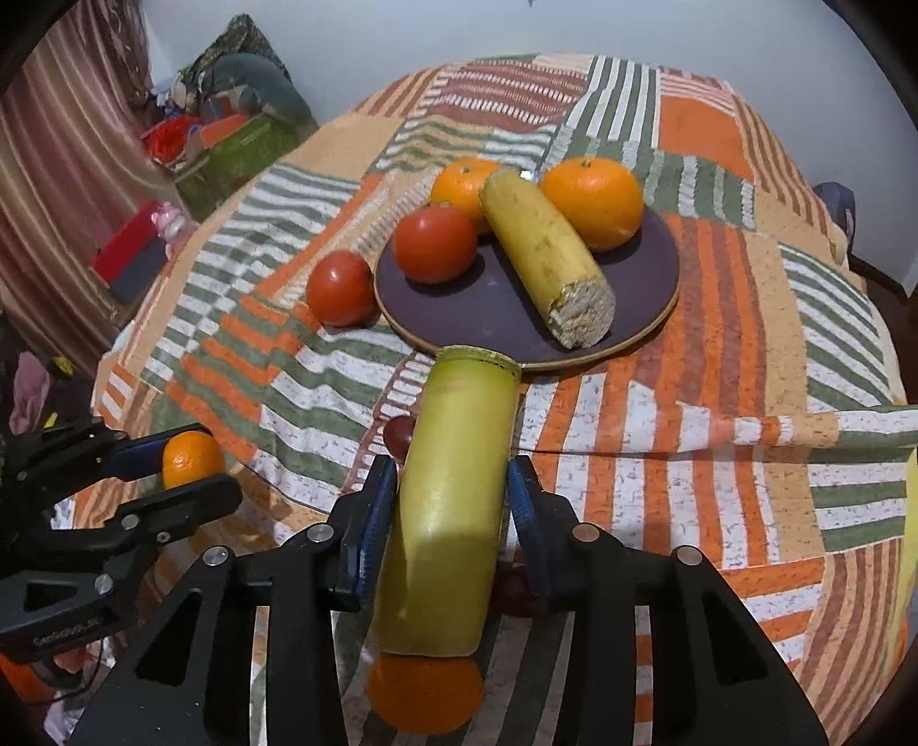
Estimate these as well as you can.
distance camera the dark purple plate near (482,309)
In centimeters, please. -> 19.5
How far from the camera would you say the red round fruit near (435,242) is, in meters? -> 0.186
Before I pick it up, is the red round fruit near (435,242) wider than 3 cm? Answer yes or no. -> yes
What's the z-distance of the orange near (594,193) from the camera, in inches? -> 6.5
